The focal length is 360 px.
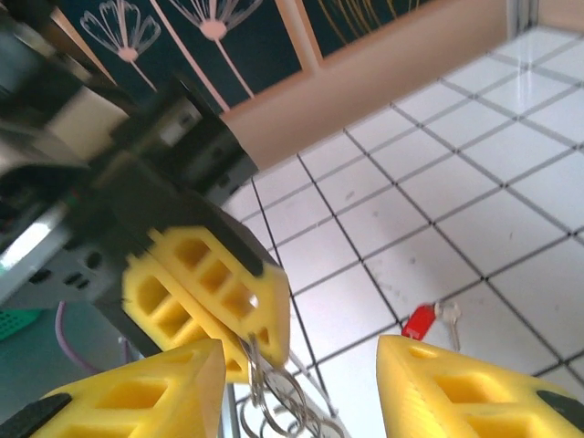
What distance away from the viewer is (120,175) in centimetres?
12.2

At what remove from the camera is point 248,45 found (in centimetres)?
63.2

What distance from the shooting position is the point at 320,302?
0.439 meters

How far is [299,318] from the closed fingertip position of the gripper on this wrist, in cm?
35.5

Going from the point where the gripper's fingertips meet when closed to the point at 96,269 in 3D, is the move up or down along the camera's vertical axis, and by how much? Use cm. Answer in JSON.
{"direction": "up", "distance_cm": 1.8}

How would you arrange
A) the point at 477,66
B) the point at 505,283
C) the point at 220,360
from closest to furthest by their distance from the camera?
the point at 220,360
the point at 505,283
the point at 477,66

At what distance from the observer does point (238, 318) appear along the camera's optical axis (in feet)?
0.411

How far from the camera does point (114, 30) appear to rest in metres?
0.564

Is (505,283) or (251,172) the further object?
(505,283)

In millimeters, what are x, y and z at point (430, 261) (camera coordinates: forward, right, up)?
(416, 160, -45)

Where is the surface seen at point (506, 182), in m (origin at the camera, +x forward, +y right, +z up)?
(0.448, 0.270, 0.051)

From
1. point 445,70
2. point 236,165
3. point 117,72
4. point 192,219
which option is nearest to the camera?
point 192,219

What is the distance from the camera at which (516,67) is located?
0.600 meters

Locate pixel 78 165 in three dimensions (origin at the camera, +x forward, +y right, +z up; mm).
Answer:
(124, -74, 20)

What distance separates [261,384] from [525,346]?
29.7 cm

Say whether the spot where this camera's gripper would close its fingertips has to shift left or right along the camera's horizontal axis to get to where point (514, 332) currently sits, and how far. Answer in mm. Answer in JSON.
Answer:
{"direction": "right", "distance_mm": 203}

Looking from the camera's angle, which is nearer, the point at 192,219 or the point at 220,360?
the point at 220,360

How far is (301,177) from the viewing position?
636mm

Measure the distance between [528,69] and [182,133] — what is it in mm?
652

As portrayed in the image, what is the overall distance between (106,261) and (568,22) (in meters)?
0.851

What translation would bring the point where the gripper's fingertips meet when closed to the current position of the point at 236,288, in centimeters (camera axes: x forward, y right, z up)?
(3.3, -2.1, 1.1)

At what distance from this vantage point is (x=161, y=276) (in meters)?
0.123

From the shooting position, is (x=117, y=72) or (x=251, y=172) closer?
(x=251, y=172)

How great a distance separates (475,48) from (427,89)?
178mm

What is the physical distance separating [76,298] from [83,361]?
0.306 meters

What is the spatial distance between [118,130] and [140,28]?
21.77 inches

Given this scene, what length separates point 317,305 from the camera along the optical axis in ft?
1.437
